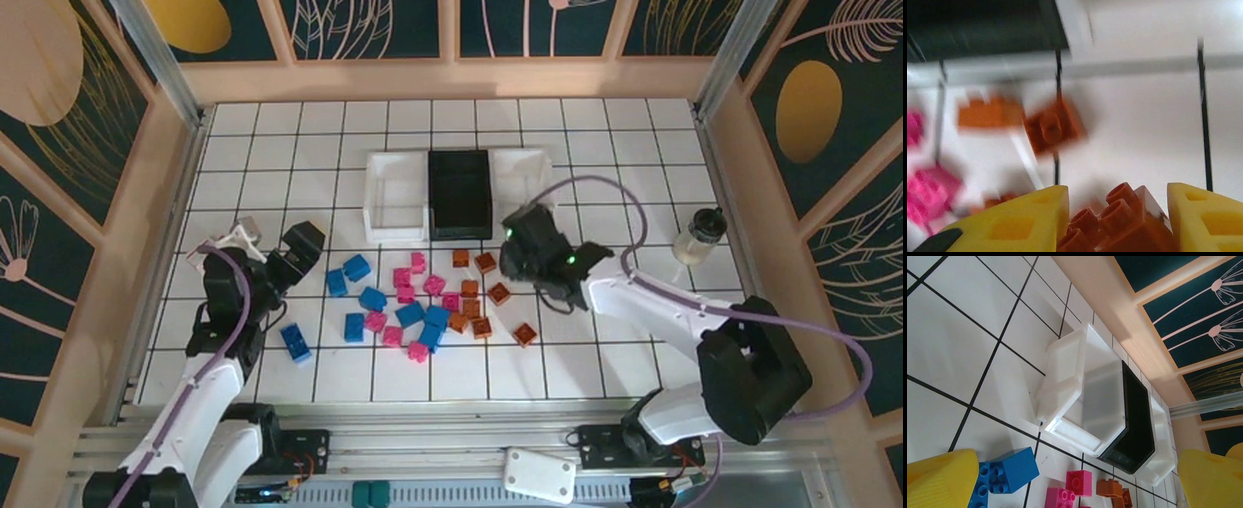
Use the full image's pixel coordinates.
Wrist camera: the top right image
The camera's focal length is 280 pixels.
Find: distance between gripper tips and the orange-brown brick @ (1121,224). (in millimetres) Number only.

11

